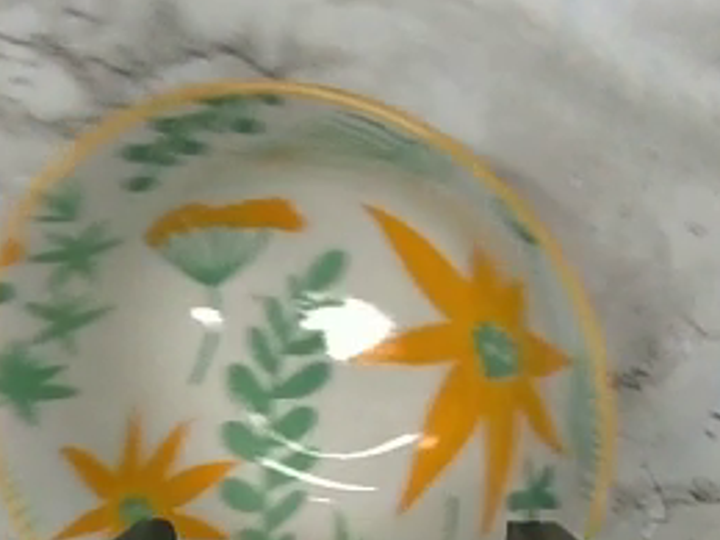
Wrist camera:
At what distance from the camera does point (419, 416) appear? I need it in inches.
Somewhere near 9.4 in.

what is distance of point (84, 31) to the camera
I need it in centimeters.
The depth is 25.1 cm.

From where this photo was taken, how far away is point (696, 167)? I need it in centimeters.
Looks like 22.9 cm.

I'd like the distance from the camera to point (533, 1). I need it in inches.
It's 9.1 in away.

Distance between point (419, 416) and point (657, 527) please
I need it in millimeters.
Around 62 mm, point to point.

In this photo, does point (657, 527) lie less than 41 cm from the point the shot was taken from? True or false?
true

